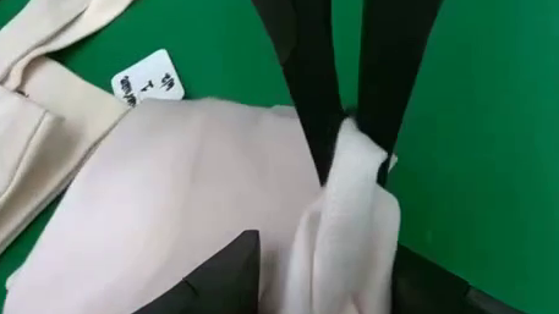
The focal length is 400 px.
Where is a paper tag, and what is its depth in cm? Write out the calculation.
Location: (147, 80)
Edge pixels: (121, 98), (175, 71)
Size in the image = sqrt((175 - 121)^2 + (98 - 71)^2) = 60 px
Real size ≈ 3.2 cm
Depth = focal length * real size / size in the image = 400 * 3.2 / 60 = 21.3 cm
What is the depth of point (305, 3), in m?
0.07
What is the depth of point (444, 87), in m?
0.16
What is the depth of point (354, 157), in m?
0.09
